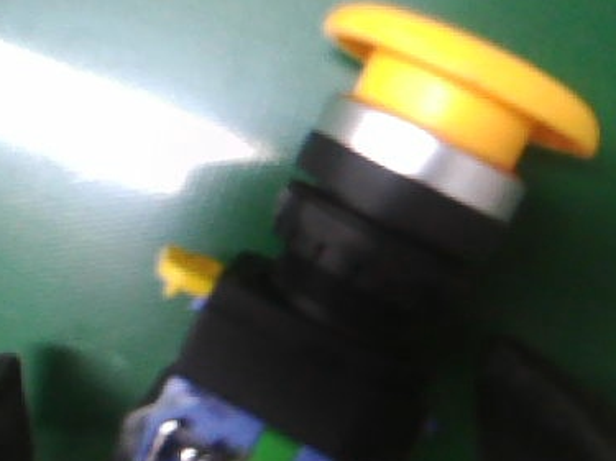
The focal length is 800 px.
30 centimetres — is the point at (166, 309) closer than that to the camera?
yes
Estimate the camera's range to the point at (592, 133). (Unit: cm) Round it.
10 centimetres
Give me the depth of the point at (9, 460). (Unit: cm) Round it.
10 centimetres
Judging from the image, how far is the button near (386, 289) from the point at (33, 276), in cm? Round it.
6 centimetres
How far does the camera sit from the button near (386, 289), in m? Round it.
0.09 metres
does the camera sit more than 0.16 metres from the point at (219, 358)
no
